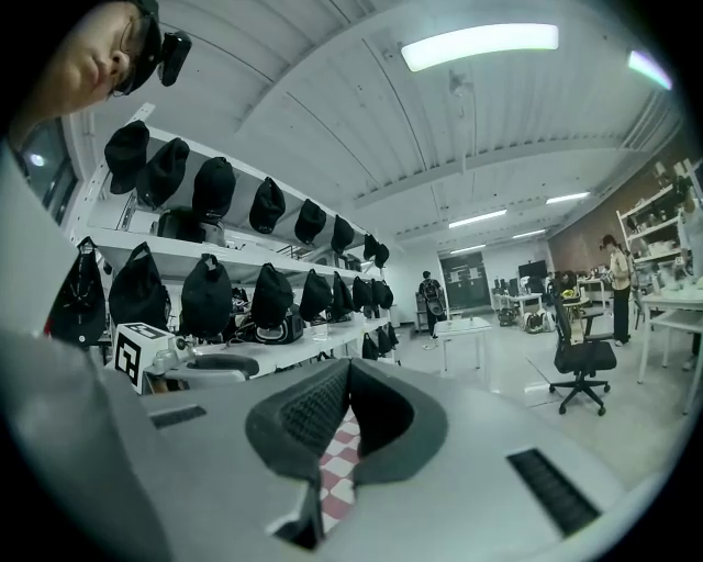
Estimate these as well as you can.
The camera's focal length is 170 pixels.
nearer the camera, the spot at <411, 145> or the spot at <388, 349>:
the spot at <388, 349>
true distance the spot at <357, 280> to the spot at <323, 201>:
1.91 m
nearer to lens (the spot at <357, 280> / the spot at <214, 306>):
the spot at <214, 306>
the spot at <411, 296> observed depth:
4.51 m
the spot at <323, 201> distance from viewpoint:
2.52 m
